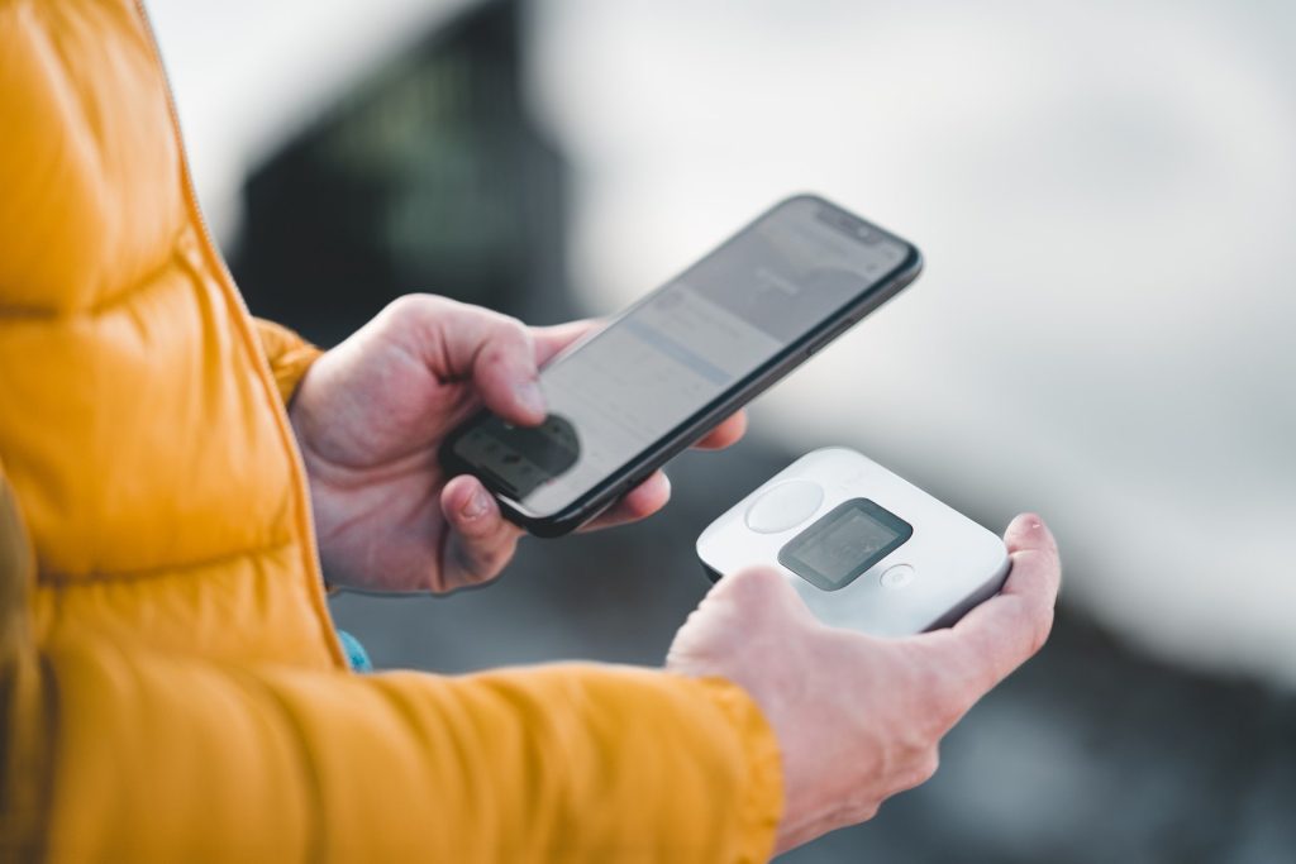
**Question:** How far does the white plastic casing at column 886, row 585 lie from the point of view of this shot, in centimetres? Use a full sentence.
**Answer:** The white plastic casing at column 886, row 585 sits 49.7 centimetres from the camera.

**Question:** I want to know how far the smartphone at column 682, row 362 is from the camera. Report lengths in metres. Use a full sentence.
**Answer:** The z-distance from the camera to the smartphone at column 682, row 362 is 0.555 metres.

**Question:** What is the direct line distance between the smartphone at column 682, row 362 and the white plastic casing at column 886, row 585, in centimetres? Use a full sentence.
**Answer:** The 3D distance between the smartphone at column 682, row 362 and the white plastic casing at column 886, row 585 comes to 9.6 centimetres.

